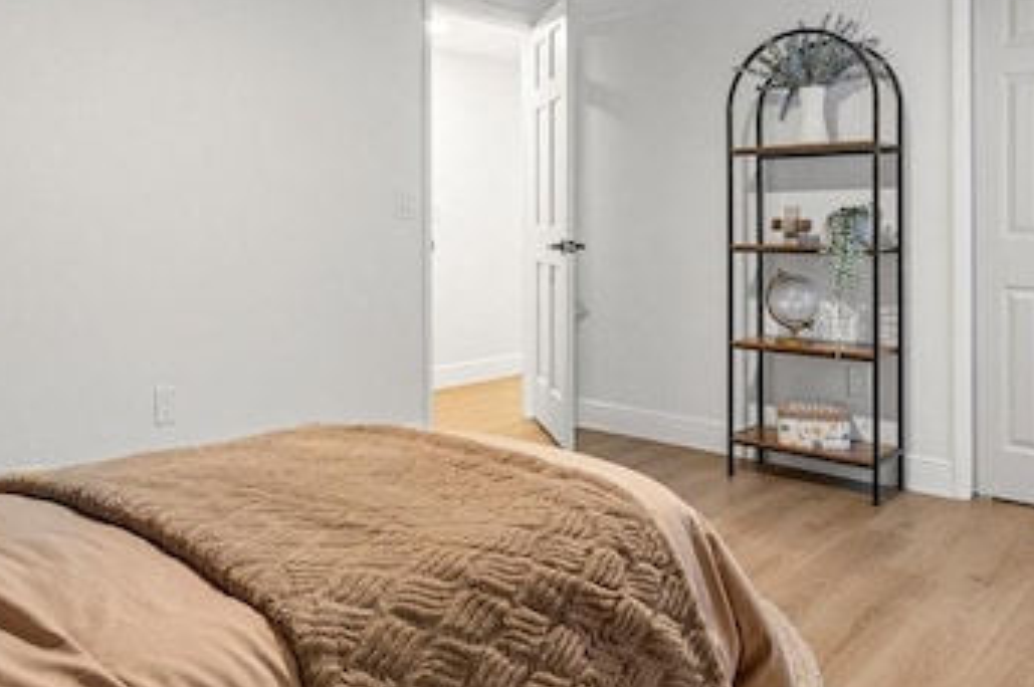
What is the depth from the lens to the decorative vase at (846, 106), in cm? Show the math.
Edge pixels: (846, 79), (846, 142)
Physical size parallel to the image plane ≈ 25.2 cm
Size in pixels = 142 - 79 = 63 px
Focal length ≈ 950 px
Distance from the camera = focal length × physical size / size in pixels = 950 × 25.2 / 63 = 380.0 cm
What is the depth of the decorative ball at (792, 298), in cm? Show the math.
Edge pixels: (793, 272), (793, 335)
Physical size parallel to the image plane ≈ 25.5 cm
Size in pixels = 335 - 272 = 63 px
Distance from the camera = focal length × physical size / size in pixels = 950 × 25.5 / 63 = 384.5 cm
